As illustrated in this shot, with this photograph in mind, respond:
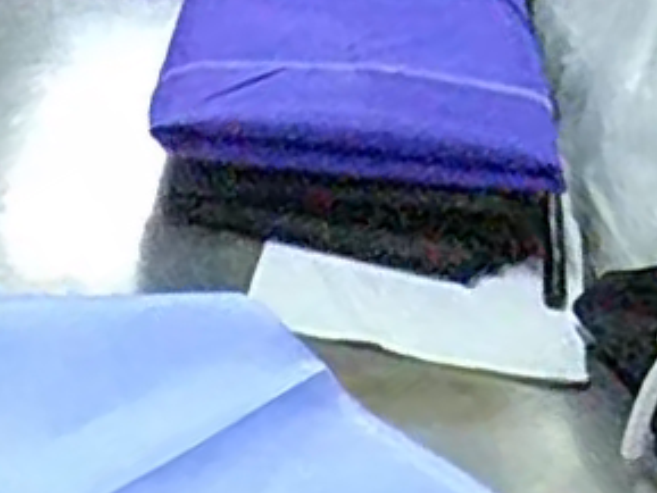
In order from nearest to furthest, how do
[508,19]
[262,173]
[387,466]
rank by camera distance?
[387,466], [262,173], [508,19]

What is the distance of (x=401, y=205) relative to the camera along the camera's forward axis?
86.2 centimetres

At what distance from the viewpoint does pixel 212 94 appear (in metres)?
0.844

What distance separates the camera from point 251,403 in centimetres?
71.6

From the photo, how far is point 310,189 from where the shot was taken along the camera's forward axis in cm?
85.4

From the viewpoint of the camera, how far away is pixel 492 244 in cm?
86.4

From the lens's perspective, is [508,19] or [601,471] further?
[508,19]

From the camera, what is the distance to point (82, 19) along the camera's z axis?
110.6 cm

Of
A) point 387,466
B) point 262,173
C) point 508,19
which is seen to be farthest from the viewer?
point 508,19

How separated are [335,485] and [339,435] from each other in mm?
38

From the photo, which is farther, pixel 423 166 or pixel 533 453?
pixel 423 166

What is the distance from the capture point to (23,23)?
3.545ft

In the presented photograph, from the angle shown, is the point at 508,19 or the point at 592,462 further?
the point at 508,19

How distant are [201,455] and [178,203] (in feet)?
0.735

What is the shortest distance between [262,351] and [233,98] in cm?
18.7

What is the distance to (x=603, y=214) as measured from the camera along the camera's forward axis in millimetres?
842

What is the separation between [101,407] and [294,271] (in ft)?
0.702

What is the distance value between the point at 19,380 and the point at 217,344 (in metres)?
0.118

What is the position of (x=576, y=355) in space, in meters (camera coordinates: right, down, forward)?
(0.160, 0.071, 0.836)

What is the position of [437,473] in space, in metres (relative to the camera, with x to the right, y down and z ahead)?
(0.060, 0.125, 0.705)

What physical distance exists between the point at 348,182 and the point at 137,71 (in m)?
0.328

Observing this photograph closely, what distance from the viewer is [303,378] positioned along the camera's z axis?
0.741 m

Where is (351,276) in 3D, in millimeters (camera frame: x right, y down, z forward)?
(15, 20, 863)
